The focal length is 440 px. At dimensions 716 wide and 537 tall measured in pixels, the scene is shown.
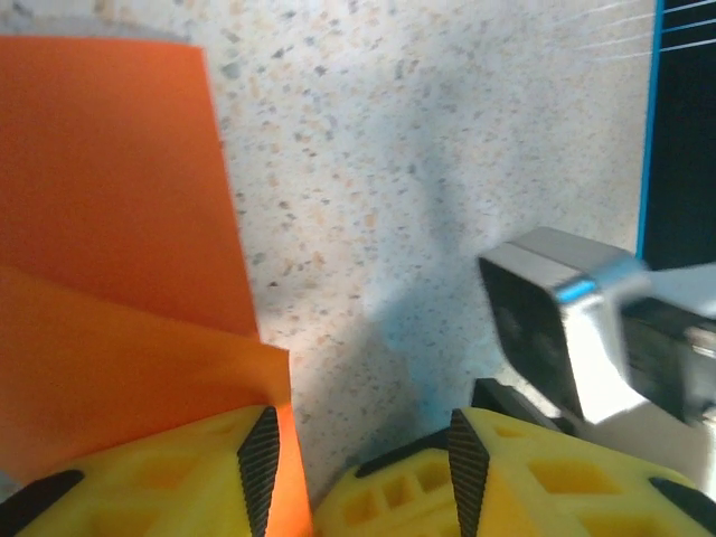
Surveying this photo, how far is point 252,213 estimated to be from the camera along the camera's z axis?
0.105m

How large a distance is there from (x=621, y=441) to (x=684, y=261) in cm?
49.6

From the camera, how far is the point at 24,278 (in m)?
0.070

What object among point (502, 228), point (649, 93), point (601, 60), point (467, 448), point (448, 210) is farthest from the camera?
point (649, 93)

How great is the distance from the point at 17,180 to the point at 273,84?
0.059 m

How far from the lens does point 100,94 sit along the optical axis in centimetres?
7.4

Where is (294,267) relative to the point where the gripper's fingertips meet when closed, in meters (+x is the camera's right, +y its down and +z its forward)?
(-0.018, -0.034, 0.024)

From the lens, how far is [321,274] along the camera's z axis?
12.4 centimetres

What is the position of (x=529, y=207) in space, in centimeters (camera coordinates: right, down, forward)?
(9.1, -3.2, 23.1)

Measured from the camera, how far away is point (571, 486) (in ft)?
0.230

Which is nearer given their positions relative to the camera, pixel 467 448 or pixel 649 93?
pixel 467 448

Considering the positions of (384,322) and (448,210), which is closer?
(384,322)

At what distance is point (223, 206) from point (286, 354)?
3.7cm

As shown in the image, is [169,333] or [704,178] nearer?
[169,333]

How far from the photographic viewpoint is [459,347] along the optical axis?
0.191 meters

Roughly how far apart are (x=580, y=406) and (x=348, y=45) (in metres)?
0.113

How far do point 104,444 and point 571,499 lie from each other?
7.8 centimetres

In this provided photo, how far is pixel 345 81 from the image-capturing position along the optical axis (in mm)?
122

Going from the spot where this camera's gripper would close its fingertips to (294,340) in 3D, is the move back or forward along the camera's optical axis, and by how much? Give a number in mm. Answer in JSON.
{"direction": "forward", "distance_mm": 27}

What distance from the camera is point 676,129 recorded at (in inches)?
18.72

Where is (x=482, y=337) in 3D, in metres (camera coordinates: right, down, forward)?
(0.059, 0.033, 0.206)

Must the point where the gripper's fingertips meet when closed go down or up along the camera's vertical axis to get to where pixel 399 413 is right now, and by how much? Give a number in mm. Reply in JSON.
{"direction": "down", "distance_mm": 20}

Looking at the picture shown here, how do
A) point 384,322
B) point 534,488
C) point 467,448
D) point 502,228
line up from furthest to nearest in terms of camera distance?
1. point 502,228
2. point 384,322
3. point 467,448
4. point 534,488

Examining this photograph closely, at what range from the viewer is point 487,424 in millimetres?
79

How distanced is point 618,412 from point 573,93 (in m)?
0.220

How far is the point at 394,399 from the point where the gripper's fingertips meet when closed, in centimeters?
6.8

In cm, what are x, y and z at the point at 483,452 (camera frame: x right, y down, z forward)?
(2.0, 3.0, 7.0)
